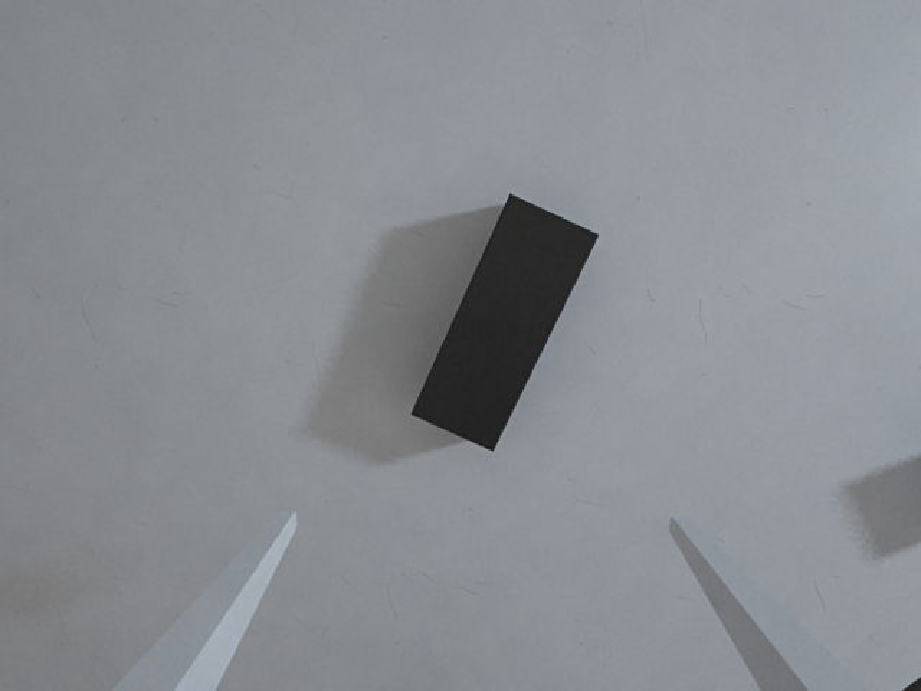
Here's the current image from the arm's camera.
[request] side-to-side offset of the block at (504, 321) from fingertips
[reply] 0.01 m right
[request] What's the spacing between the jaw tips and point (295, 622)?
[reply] 0.19 m
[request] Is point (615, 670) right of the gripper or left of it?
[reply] Right
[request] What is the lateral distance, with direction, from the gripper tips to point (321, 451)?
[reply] 0.08 m left
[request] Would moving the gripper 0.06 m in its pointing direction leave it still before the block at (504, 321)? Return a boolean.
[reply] True
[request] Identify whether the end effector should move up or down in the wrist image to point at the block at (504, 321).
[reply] Up
